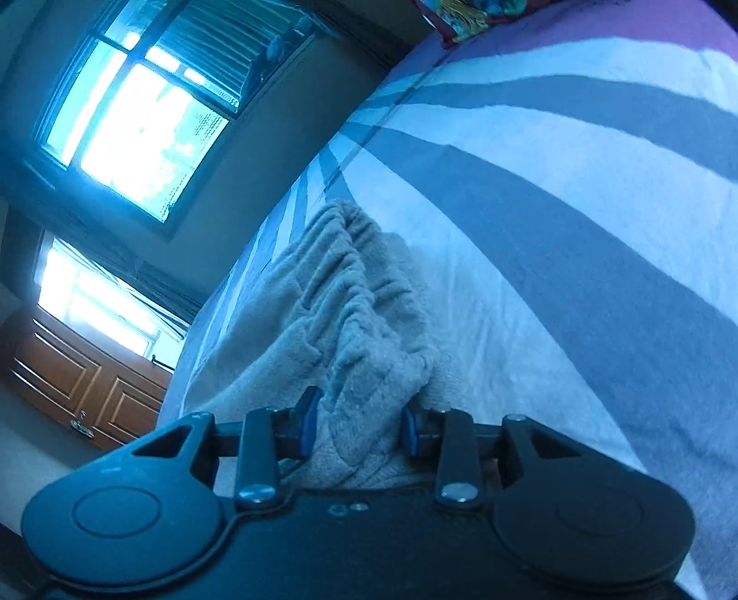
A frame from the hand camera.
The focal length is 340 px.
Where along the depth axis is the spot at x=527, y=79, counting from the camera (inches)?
9.2

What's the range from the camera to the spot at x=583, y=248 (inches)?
4.8

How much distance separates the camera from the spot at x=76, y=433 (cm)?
163.0

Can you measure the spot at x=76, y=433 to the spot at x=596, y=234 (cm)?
266.6

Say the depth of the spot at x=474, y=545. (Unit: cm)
4.3

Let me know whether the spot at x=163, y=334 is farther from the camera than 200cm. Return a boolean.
True

